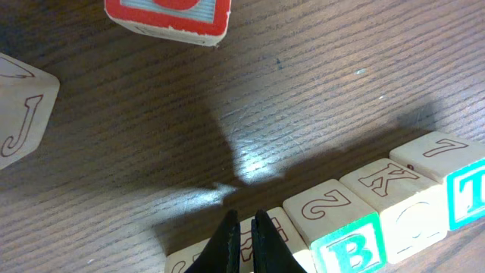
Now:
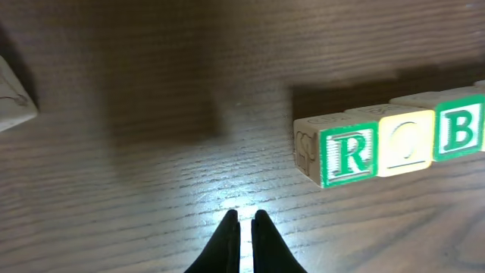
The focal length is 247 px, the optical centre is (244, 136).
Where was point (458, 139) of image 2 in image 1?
[351, 266]
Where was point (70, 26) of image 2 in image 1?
out of view
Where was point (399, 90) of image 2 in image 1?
[293, 188]
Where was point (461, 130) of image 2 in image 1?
[354, 256]
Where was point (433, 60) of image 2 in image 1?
[330, 143]
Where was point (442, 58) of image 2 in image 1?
[341, 138]
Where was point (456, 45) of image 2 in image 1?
[356, 120]
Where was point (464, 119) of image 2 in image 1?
[353, 245]
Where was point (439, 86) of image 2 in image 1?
[346, 167]
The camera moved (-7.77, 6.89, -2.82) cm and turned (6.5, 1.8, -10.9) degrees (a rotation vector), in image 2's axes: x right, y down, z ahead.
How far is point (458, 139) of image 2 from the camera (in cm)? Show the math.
Match in image 1: (351, 266)
Lens distortion: small
With the camera's turn undone = (351, 266) rotated by (-6.5, -1.8, 10.9) degrees = (319, 321)
Shift in y = 321 − 139 = 182 px
Pixels from centre = 321 − 136 = 185 px
Depth = (focal length × move down − pixels from centre × move ahead) / shift = (247 × 6.89 − 185 × (-2.82)) / 182 = (1701.83 − (-521.7)) / 182 = 2223.53 / 182 = 12.2 cm
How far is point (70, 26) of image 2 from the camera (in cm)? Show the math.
Match in image 1: out of view, so can't triangulate
Depth ≈ 10.5 cm
